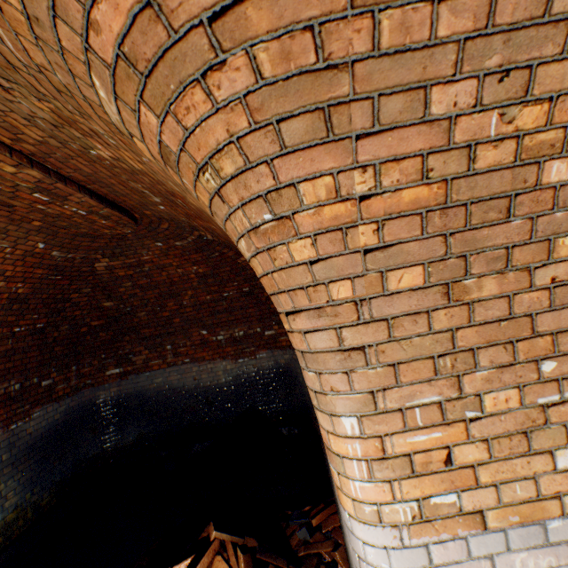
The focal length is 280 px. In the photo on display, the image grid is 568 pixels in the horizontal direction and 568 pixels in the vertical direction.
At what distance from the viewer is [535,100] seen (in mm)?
872

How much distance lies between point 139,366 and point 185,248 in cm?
293

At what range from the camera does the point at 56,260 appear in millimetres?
4332

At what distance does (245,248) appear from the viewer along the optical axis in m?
1.22

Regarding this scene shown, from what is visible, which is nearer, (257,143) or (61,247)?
(257,143)

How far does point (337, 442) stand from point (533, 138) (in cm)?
132

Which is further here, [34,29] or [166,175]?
[166,175]

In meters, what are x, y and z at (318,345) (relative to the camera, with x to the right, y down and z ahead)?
(0.14, 0.25, 1.15)

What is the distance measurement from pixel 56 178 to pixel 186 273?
317 centimetres

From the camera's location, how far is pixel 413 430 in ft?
3.71

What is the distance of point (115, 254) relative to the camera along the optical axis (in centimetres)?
493

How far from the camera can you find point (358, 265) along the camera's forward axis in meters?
1.03

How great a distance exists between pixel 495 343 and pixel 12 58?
222cm

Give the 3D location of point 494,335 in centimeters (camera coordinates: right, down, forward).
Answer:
(82, 20, 111)

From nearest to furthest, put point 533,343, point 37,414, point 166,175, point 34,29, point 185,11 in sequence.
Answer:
1. point 185,11
2. point 34,29
3. point 533,343
4. point 166,175
5. point 37,414

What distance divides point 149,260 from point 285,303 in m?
4.77

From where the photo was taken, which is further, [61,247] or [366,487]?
[61,247]

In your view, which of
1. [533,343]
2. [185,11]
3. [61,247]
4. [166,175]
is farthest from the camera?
[61,247]

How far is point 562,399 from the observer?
113 centimetres

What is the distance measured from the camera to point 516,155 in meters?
0.94

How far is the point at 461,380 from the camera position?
1.12 m

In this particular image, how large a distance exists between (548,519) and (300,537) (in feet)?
8.74

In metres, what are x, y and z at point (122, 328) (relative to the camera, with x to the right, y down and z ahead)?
(-3.44, 0.95, 6.04)
